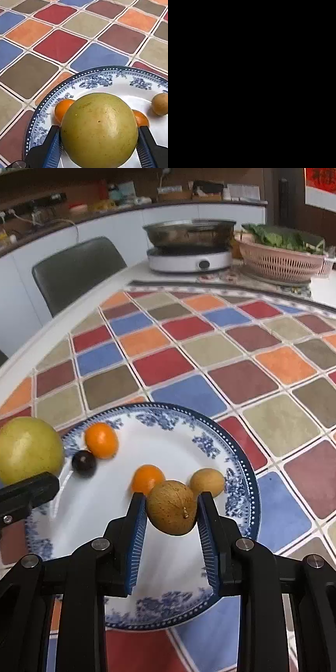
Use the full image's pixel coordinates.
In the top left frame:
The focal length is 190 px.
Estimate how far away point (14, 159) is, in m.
0.184
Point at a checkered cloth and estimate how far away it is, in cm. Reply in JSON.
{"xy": [89, 33], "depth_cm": 33.0}
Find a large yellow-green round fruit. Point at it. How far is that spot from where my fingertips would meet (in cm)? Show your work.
Where the fingertips would meet: at (98, 131), depth ≈ 13.1 cm
Large yellow-green round fruit: at (99, 131), depth ≈ 9.1 cm
Forward = object depth - fingertip depth = 9.1 - 13.1 = -4.0 cm
Right of the fingertips ≈ 0.0 cm
Down from the fingertips ≈ -1.1 cm
Straight-line distance = sqrt(forward^2 + right^2 + down^2) = sqrt((-4.0)^2 + 0.0^2 + (-1.1)^2) = 4.1 cm
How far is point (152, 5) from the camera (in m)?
0.425
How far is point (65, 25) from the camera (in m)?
0.342
